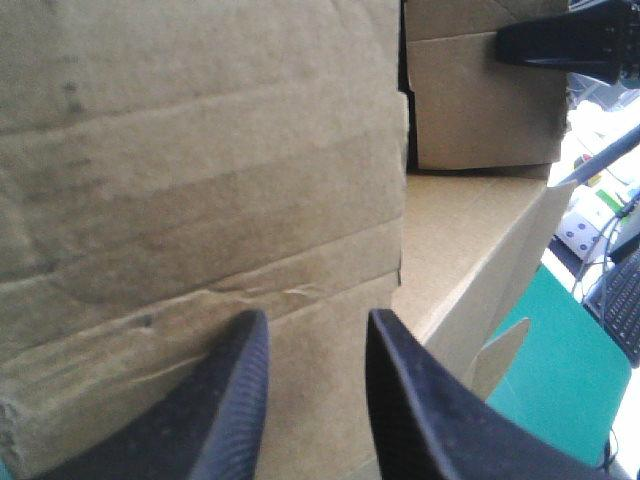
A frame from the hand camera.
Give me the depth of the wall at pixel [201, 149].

9.9 cm

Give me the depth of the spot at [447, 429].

7.0 cm

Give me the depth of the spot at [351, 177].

12.6 cm

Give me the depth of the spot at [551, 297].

80.6 cm

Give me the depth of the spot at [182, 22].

9.0 cm

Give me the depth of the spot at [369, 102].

12.4 cm

